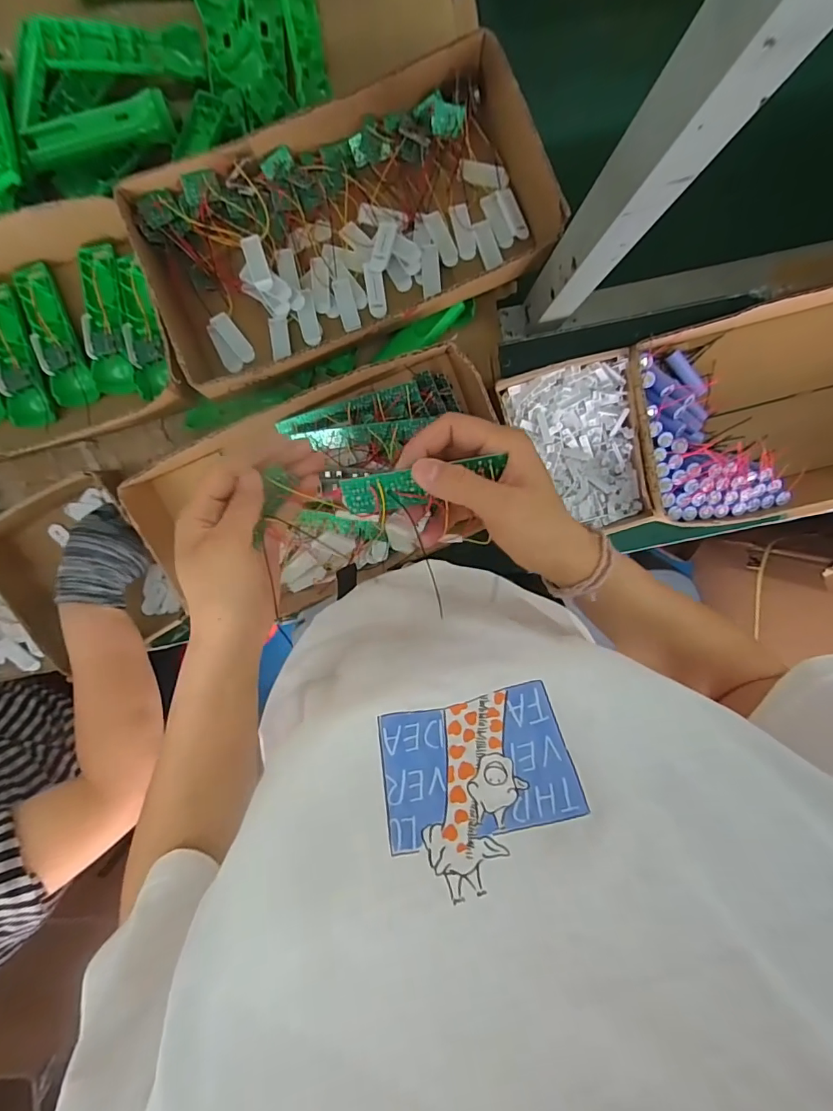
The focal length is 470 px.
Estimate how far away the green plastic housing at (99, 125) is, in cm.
53.3
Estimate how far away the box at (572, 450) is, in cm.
57.7
